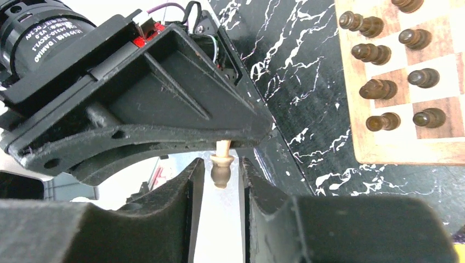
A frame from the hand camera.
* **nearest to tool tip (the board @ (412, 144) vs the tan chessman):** The tan chessman.
